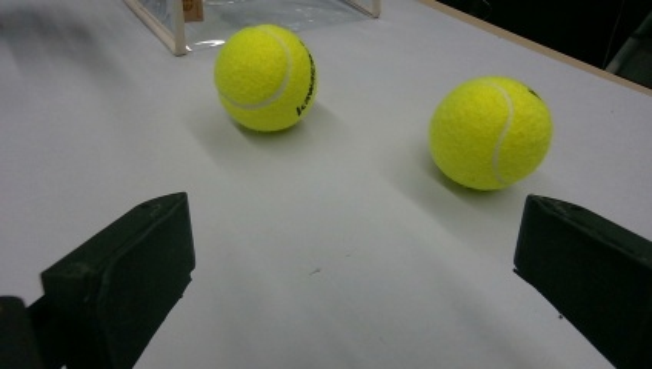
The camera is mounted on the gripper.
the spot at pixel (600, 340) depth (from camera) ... 6.9 centimeters
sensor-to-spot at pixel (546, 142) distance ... 17.6 centimeters
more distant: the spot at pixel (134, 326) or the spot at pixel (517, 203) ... the spot at pixel (517, 203)
